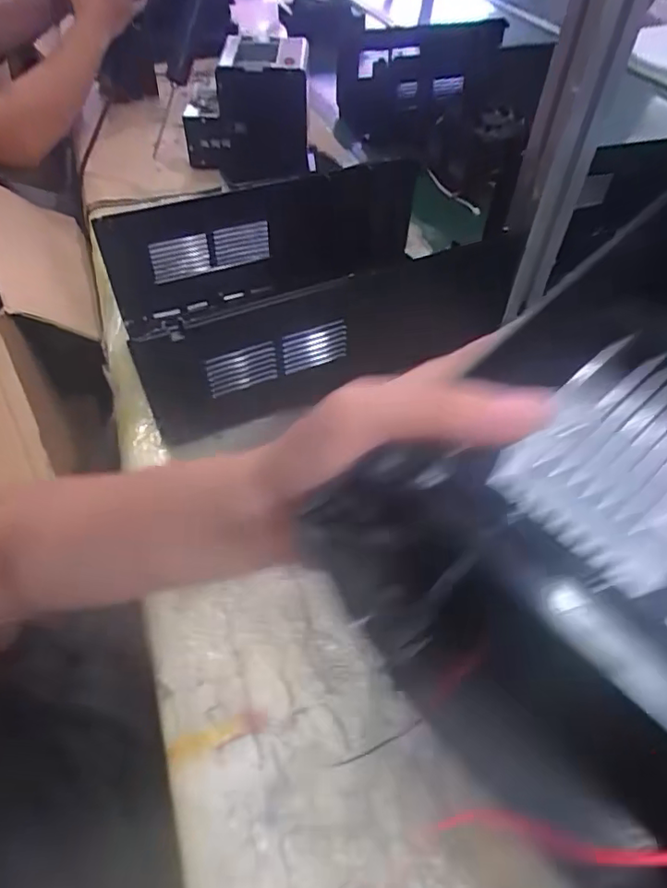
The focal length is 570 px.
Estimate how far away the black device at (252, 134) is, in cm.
83.8
